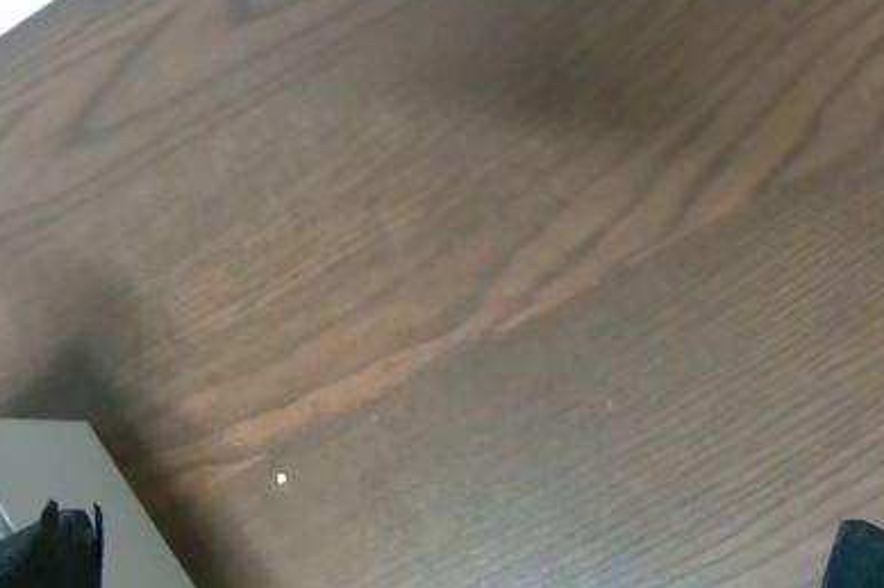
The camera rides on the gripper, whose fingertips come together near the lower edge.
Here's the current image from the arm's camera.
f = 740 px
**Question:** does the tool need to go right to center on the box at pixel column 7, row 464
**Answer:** No

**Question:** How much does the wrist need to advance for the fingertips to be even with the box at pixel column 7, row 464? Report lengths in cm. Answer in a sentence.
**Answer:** Moving straight along its axis, the tool tip reaches the level of the box at pixel column 7, row 464 after 21.6 centimetres.

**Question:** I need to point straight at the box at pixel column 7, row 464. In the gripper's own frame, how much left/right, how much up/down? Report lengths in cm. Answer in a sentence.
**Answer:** Aligning the claw with the box at pixel column 7, row 464 in the tool frame takes 21.9 centimetres left and 14.5 centimetres down.

